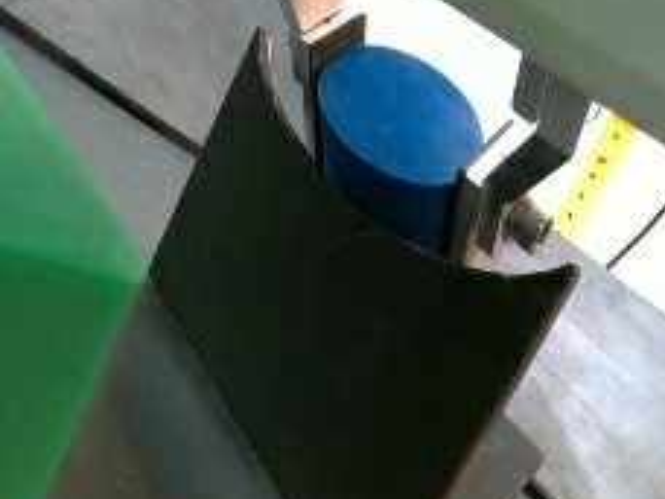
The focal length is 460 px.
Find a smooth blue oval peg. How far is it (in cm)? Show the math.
Position in the image: (398, 132)
Opposite edges: (365, 209), (418, 58)
Size in the image = sqrt((418 - 365)^2 + (209 - 58)^2) = 160 px
True size ≈ 4.4 cm
Distance from the camera = focal length * true size / size in the image = 460 * 4.4 / 160 = 12.7 cm
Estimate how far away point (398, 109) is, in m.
0.12
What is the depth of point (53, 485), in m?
0.08
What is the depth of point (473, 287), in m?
0.10
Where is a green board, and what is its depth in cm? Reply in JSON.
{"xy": [71, 272], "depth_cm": 13.0}
